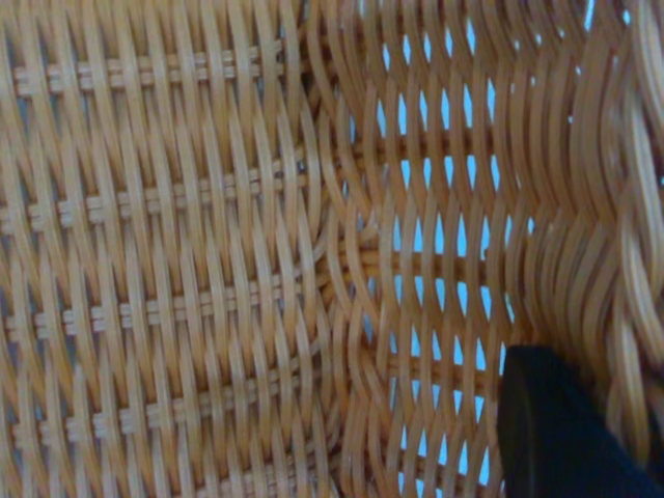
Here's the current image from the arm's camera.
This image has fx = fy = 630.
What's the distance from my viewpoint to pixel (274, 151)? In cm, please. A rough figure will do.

17 centimetres.

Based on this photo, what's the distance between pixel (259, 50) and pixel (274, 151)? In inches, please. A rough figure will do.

1 inch.

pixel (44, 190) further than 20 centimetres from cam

No.

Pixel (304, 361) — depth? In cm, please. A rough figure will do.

18 centimetres.

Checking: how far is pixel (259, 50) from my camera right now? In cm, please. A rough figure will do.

17 centimetres.

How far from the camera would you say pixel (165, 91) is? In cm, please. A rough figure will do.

17 centimetres.

